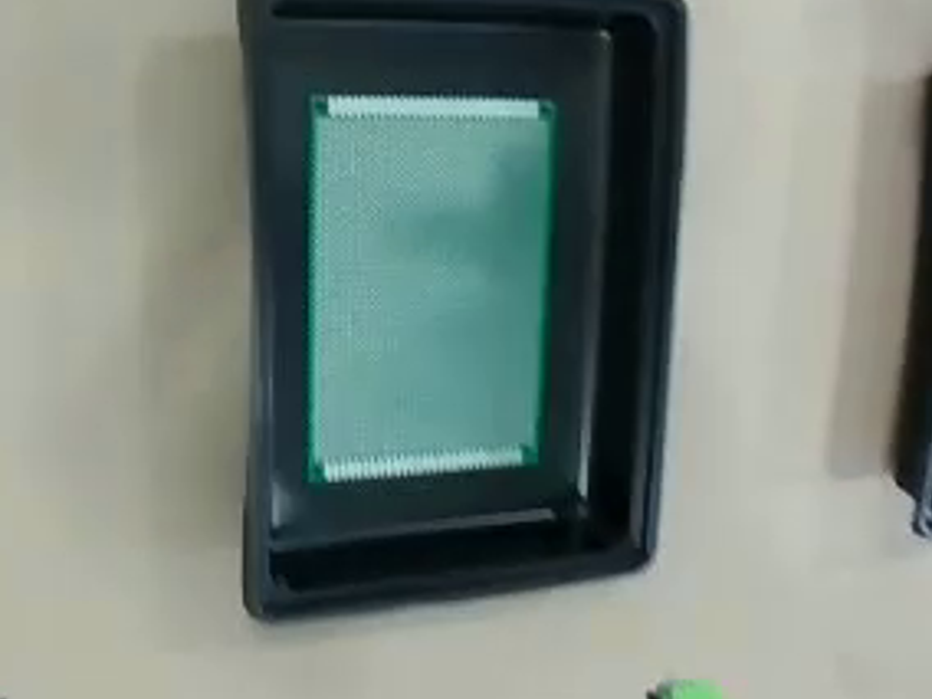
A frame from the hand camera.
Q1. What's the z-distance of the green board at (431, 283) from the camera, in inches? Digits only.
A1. 14.6

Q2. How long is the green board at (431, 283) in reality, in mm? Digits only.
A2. 122

